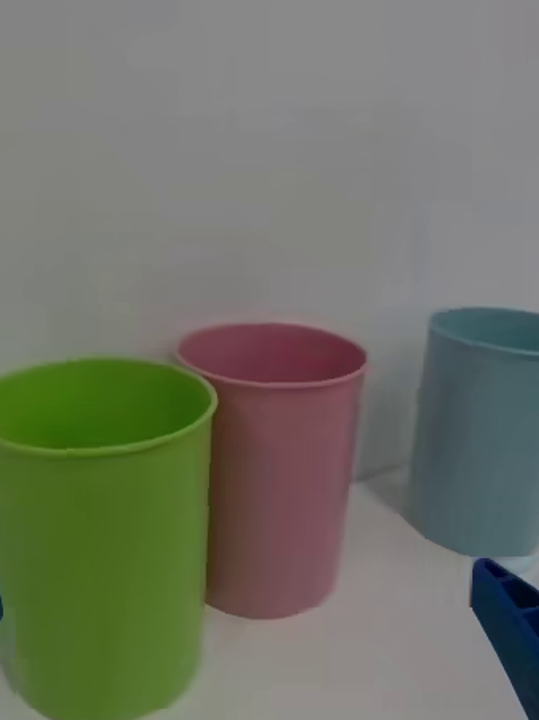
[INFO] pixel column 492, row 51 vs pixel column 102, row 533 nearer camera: pixel column 102, row 533
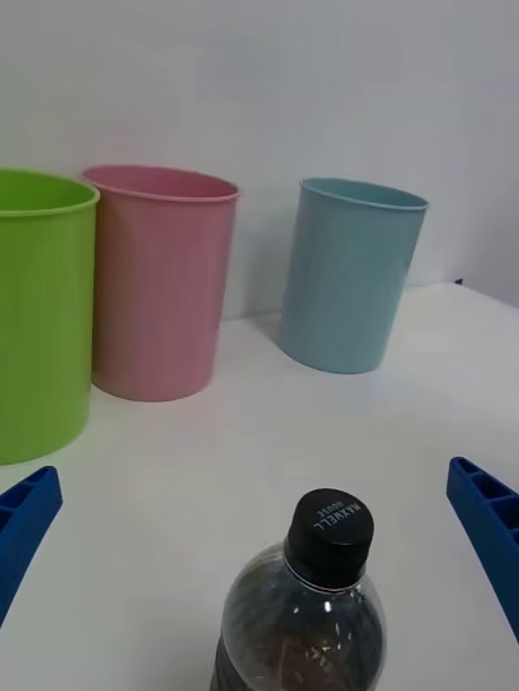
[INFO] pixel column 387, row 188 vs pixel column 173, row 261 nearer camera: pixel column 173, row 261
